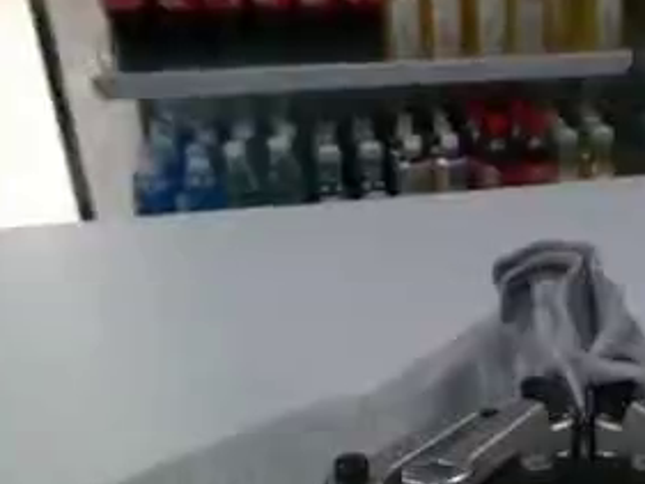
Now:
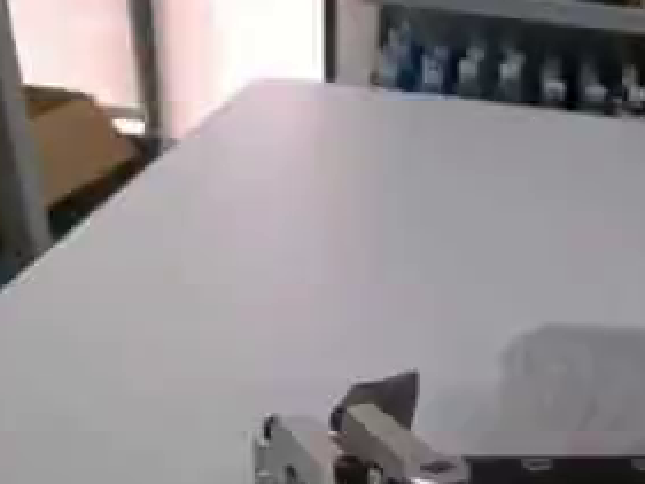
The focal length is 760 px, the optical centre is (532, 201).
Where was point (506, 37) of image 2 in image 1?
[274, 108]
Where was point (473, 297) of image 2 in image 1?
[142, 446]
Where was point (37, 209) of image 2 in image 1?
out of view
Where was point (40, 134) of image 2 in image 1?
out of view
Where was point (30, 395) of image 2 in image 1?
out of view
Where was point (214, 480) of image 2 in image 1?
out of view
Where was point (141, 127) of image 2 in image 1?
out of view
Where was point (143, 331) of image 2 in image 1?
out of view
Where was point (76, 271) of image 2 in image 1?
out of view
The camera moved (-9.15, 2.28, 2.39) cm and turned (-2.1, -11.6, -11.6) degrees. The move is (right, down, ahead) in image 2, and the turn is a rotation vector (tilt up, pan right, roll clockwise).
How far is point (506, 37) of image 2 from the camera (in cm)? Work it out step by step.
Match in image 1: (274, 108)
Lens distortion: small
With the camera's turn undone = (274, 108) rotated by (2.1, 11.6, 11.6) degrees = (460, 51)
Shift in x = 460 − 506 = -46 px
Pixels from centre = 460 − 532 = -72 px
Depth = (focal length × move right − pixels from centre × move ahead) / shift = (760 × (-9.15) − (-72) × 2.39) / (-46) = (-6954 − (-172.08)) / (-46) = -6781.92 / (-46) = 147.4 cm
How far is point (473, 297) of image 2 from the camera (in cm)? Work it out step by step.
Match in image 1: (142, 446)
Lens distortion: small
With the camera's turn undone = (142, 446) rotated by (2.1, 11.6, 11.6) degrees = (288, 336)
Shift in x = 288 − 473 = -185 px
Pixels from centre = 288 − 532 = -244 px
Depth = (focal length × move right − pixels from centre × move ahead) / shift = (760 × (-9.15) − (-244) × 2.39) / (-185) = (-6954 − (-583.16)) / (-185) = -6370.84 / (-185) = 34.4 cm
